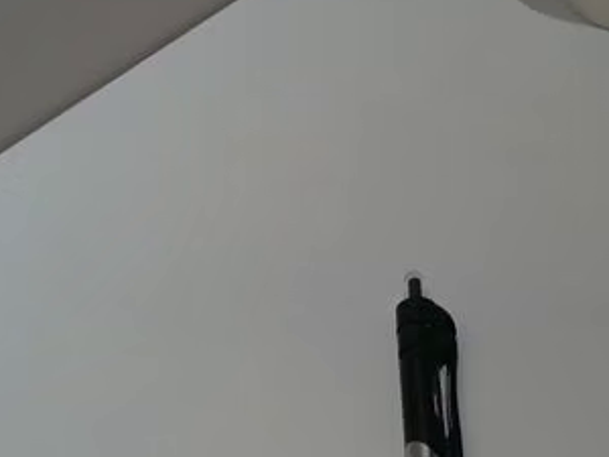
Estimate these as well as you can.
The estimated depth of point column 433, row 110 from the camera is 0.267 m.
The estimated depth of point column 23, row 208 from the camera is 0.272 m.
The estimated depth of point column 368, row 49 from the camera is 0.294 m.
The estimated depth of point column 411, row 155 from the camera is 0.254 m.
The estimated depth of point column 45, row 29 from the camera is 0.290 m.
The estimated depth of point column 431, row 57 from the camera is 0.285 m.
